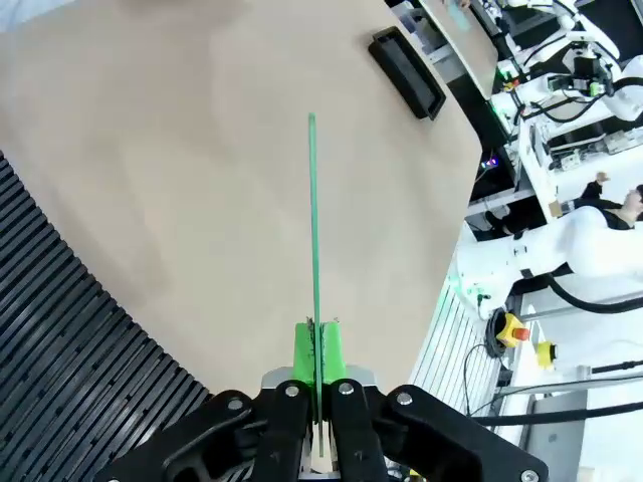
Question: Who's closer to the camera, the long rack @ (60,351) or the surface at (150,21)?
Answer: the long rack @ (60,351)

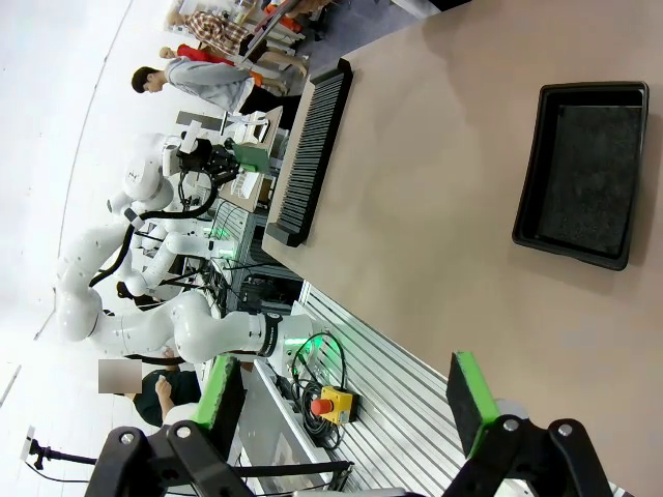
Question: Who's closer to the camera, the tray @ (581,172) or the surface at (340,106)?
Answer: the tray @ (581,172)

